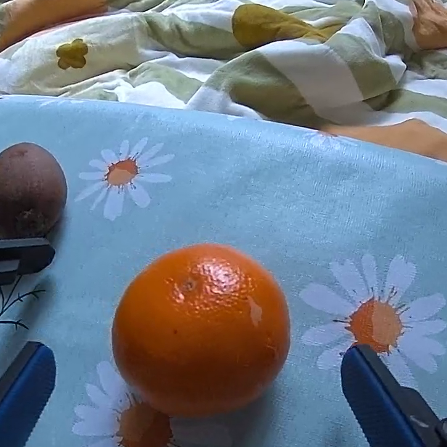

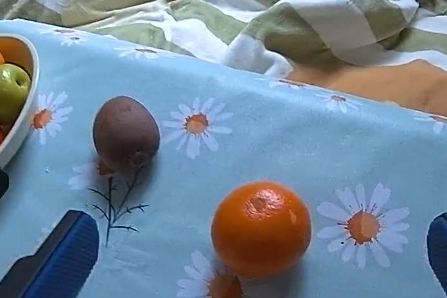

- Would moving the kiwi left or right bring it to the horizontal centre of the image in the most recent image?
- Right.
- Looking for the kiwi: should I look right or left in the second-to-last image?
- Left.
